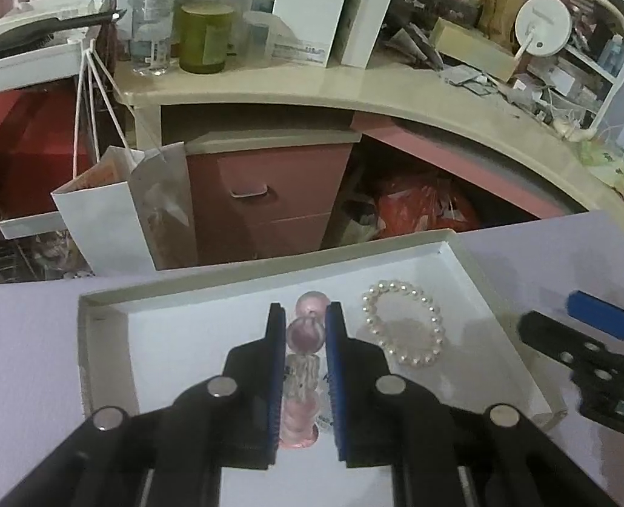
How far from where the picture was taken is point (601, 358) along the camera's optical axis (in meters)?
0.124

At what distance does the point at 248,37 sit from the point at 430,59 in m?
0.412

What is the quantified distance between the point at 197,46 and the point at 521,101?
27.53 inches

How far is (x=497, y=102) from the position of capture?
69.0 cm

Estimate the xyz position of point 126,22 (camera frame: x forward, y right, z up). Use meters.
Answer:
(0.393, -0.256, 0.312)

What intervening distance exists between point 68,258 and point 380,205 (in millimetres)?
772

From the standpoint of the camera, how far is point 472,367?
0.843ft

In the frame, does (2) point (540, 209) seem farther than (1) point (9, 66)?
Yes

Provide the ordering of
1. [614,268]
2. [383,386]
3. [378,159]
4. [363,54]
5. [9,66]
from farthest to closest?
[378,159] > [363,54] > [614,268] > [9,66] > [383,386]

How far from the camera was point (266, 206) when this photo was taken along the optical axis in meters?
0.693

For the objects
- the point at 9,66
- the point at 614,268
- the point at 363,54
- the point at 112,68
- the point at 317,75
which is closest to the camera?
the point at 9,66

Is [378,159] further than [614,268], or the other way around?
[378,159]

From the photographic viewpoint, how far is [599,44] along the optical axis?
0.582 meters

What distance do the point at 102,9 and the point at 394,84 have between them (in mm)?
508

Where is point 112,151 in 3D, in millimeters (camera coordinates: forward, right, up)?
(451, -278, 138)

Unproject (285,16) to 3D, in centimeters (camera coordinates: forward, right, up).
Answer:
(49.7, -4.1, 36.8)

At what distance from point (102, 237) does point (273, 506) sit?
0.415 meters

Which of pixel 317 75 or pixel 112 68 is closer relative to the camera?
pixel 112 68

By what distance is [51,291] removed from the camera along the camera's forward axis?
221 millimetres

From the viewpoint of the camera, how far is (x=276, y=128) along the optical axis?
0.583 m

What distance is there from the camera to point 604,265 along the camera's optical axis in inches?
15.14

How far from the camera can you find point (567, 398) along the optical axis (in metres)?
0.251

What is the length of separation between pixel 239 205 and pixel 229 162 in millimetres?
103
